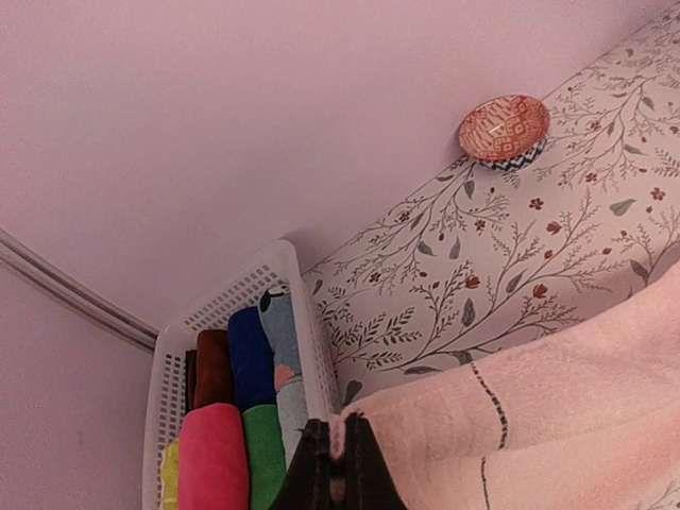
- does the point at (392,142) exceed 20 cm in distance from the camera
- Yep
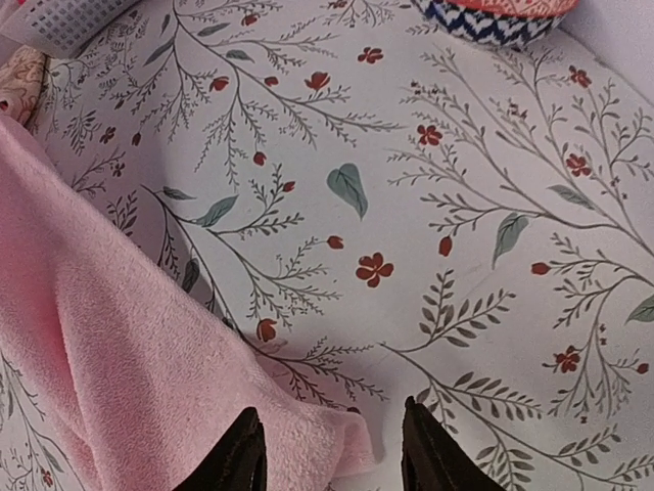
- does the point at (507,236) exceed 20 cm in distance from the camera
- Nope
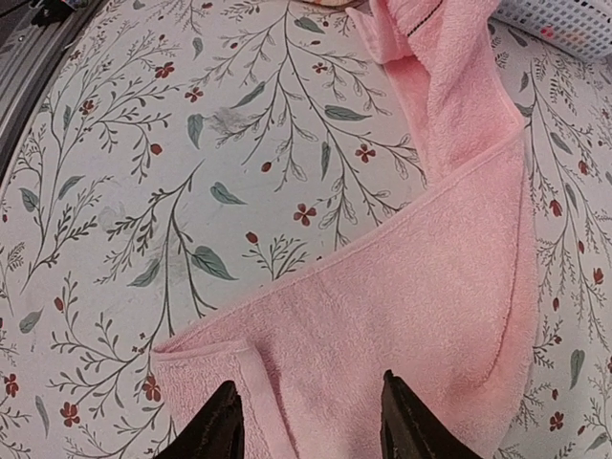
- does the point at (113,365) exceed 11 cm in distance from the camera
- Yep
